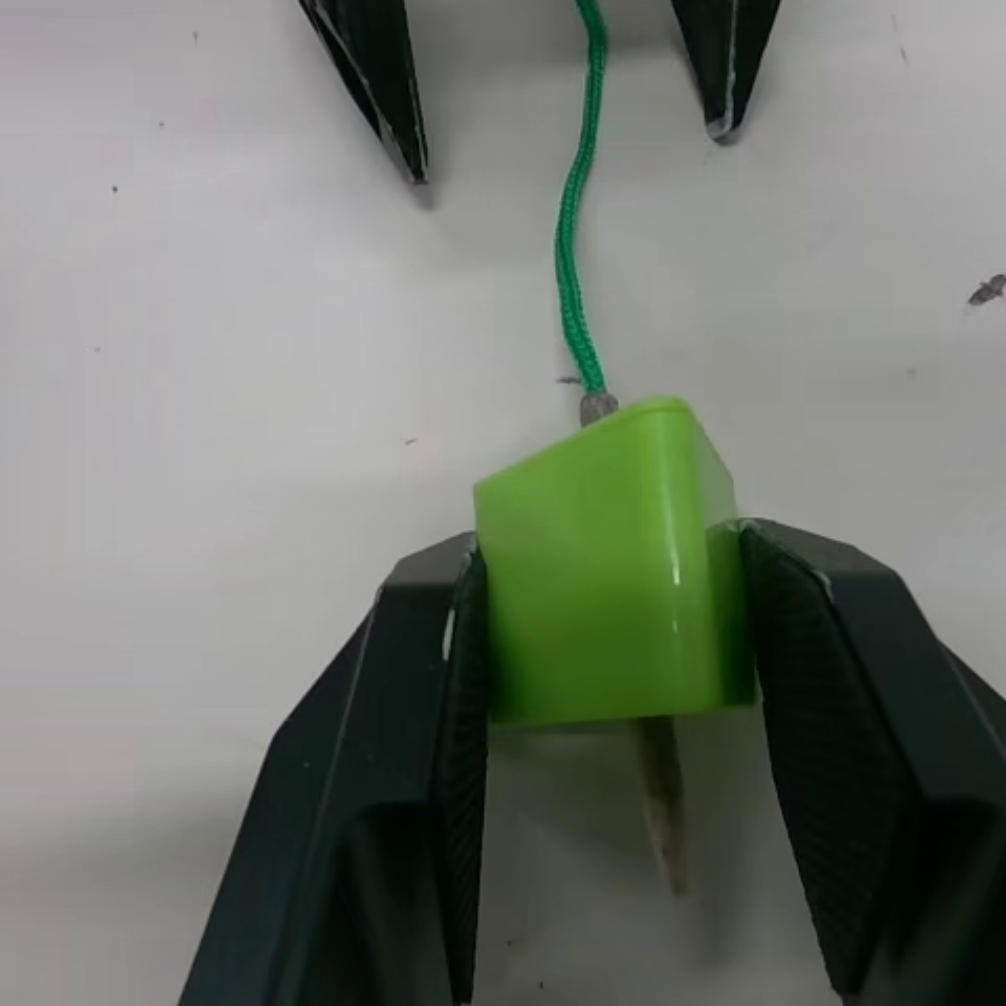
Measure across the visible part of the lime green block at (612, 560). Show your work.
Physical span ~ 2.9 cm
Edge pixels: (599, 421), (627, 719)
Span in pixels = sqrt((627 - 599)**2 + (719 - 421)**2) = 299 px
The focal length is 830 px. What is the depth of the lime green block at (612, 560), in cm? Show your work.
Depth = focal length * physical span / span in pixels = 830 * 2.9 / 299 = 8.1 cm
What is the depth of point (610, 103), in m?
0.121
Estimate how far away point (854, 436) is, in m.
0.106
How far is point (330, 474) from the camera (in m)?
0.102
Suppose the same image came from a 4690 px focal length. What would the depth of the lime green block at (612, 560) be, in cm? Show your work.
Depth = focal length * physical span / span in pixels = 4690 * 2.9 / 299 = 45.5 cm
